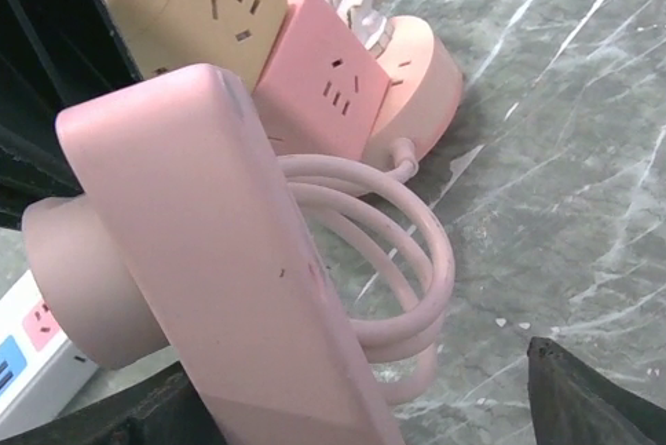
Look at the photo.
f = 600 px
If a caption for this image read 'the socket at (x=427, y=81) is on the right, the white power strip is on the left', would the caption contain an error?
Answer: No.
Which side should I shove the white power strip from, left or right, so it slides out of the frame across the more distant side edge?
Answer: Left.
